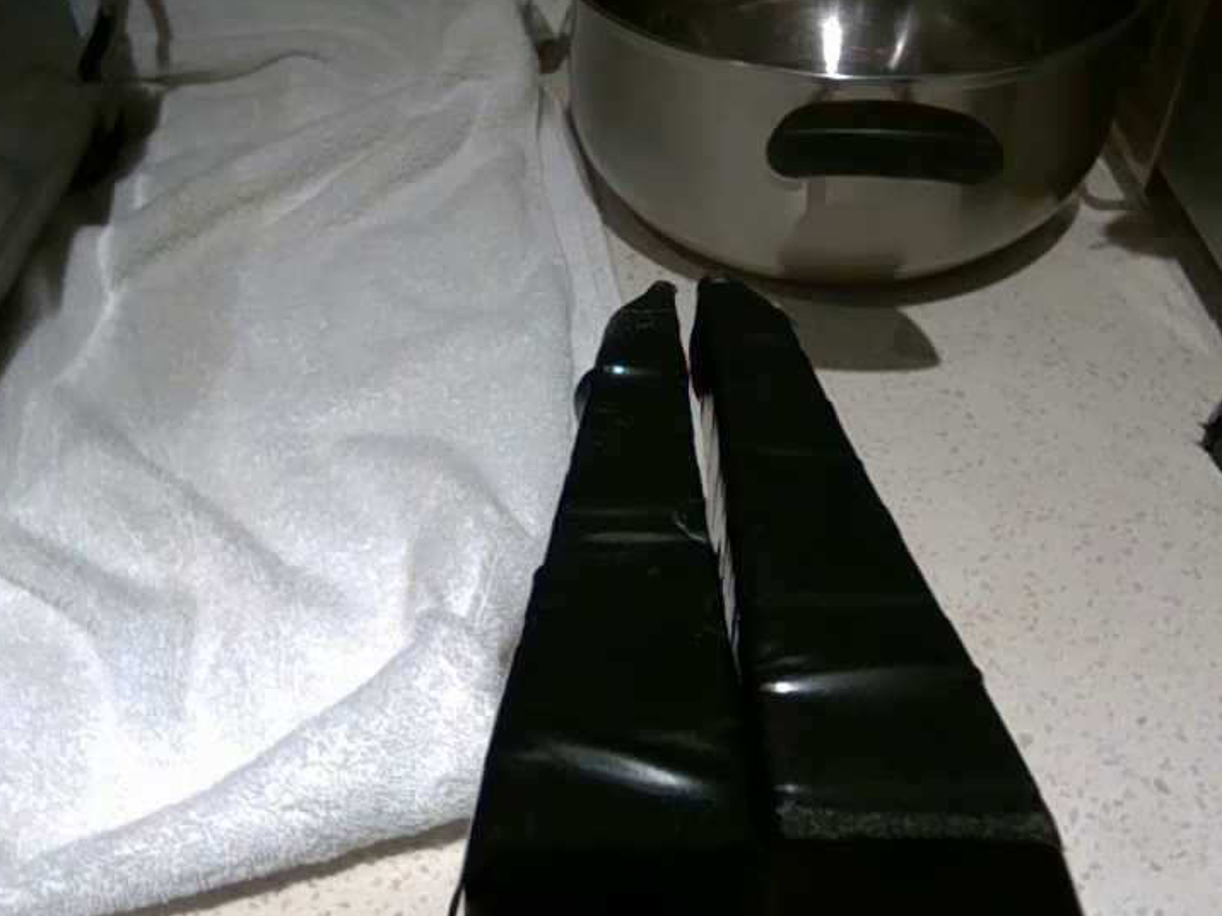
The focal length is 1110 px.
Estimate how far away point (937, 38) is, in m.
0.557
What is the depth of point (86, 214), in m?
0.518
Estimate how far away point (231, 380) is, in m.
0.442
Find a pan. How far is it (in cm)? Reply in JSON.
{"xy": [853, 36], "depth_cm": 56.2}
